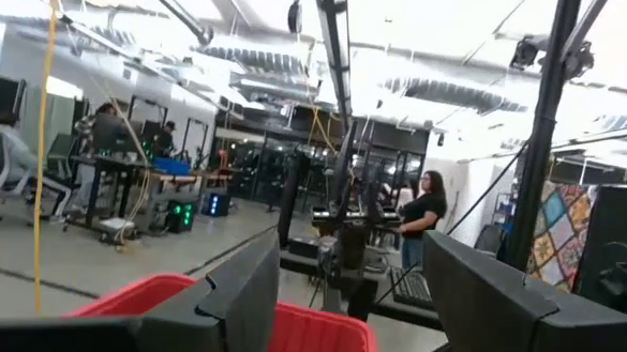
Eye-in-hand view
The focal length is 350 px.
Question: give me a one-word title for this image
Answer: Workshop

Question: Does the spot at <115, 152> lie farther from the camera than the spot at <597, 6>? Write 1 for yes and 0 for no.
Answer: 1

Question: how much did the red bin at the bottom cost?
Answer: I can't tell the bin's price from a photo.

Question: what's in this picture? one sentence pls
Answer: A tilted wrist-camera view of a workshop-like room with dark gripper fingers and a red bin in front, people around the room, and ducts and lights along the ceiling.

Question: Which one is more in the foreground, the spot at <225, 195> or the spot at <175, 245>?
Answer: spot at <175, 245>

Question: Is the spot at <181, 204> set back farther from the camera than the spot at <414, 309>? Write 1 for yes and 0 for no.
Answer: 1

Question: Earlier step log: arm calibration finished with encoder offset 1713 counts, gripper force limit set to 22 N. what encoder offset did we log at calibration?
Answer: 1713 counts

Question: Which is farther from the spot the photo was taken from, the person at <421, 217> or the spot at <457, 245>?
Answer: person at <421, 217>

